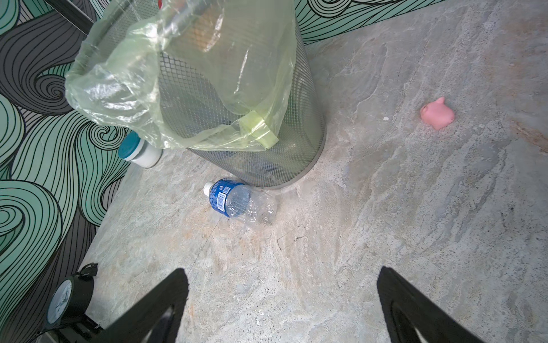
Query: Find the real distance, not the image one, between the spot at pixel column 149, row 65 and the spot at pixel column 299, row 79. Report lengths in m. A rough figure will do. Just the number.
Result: 0.17
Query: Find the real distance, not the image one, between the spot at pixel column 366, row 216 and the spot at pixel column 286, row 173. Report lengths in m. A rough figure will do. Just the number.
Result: 0.14
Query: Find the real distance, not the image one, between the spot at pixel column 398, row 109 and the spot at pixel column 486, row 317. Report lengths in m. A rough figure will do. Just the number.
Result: 0.28
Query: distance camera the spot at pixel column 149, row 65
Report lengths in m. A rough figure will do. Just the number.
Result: 0.12
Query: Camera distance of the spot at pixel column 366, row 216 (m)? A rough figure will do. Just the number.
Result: 0.29
